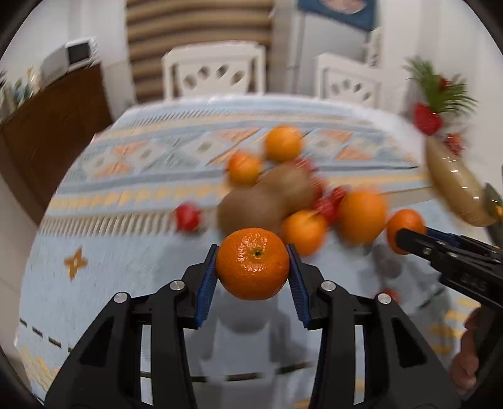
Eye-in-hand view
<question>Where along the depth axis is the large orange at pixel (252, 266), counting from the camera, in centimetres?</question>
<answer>Roughly 9.4 centimetres from the viewpoint.</answer>
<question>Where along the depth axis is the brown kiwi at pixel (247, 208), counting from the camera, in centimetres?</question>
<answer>Roughly 15.9 centimetres from the viewpoint.</answer>
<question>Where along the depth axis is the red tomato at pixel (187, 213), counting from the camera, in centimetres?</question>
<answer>Roughly 18.0 centimetres from the viewpoint.</answer>
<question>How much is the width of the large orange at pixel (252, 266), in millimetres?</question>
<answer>Around 40 millimetres, I'd say.</answer>
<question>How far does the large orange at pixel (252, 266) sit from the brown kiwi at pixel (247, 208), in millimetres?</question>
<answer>About 70 millimetres, straight-line.</answer>
